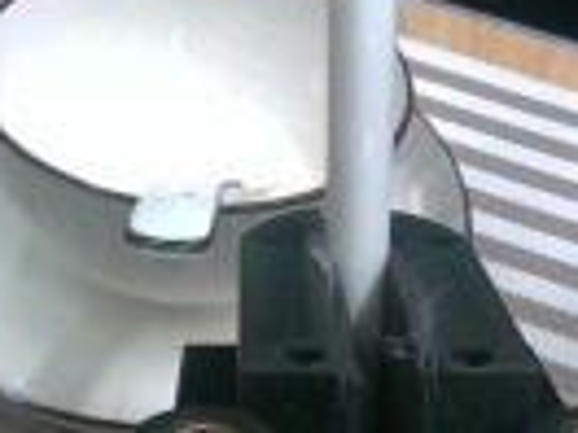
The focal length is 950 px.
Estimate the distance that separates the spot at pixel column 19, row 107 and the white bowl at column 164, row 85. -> about 2.0 in
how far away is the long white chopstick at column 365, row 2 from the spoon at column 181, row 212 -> about 4.2 in
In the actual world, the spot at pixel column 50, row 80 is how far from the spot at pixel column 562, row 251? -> about 7.0 in
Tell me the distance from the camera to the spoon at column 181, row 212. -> about 7.5 in
